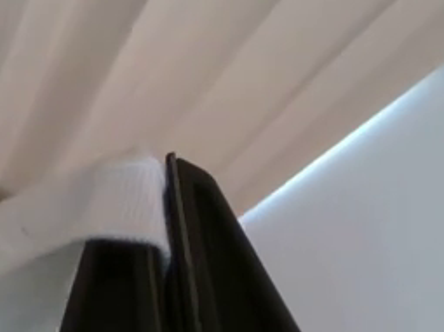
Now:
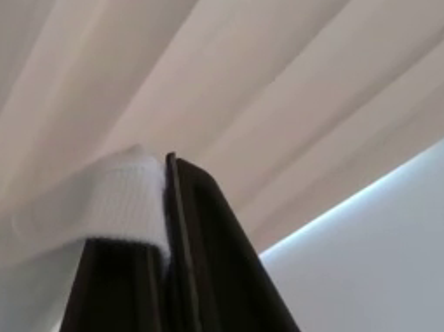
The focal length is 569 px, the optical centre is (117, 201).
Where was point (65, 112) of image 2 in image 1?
[72, 51]
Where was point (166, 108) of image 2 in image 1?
[166, 44]
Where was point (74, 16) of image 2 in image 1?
out of view
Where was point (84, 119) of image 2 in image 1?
[90, 57]
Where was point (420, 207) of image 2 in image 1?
[414, 140]
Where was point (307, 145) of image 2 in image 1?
[302, 81]
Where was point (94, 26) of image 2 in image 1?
out of view
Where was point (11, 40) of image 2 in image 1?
out of view
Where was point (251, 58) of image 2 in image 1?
out of view
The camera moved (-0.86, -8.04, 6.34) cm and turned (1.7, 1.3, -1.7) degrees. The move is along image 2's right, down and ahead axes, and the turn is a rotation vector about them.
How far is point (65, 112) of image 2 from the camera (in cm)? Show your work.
Same point in image 1: (72, 51)
Lens distortion: small
With the camera's turn undone = (72, 51) rotated by (-1.7, -1.3, 1.7) degrees = (64, 67)
Parallax in y = 67 - 112 = -45 px
Pixels from centre = 67 - 201 = -134 px
Depth = (focal length * move down - pixels from centre * move ahead) / parallax = (569 * (-8.04) - (-134) * 6.34) / (-45) = (-4574.76 - (-849.56)) / (-45) = -3725.2 / (-45) = 82.8 cm
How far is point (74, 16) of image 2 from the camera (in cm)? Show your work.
Same point in image 1: out of view, so can't triangulate
Depth by eye ~ 65.2 cm
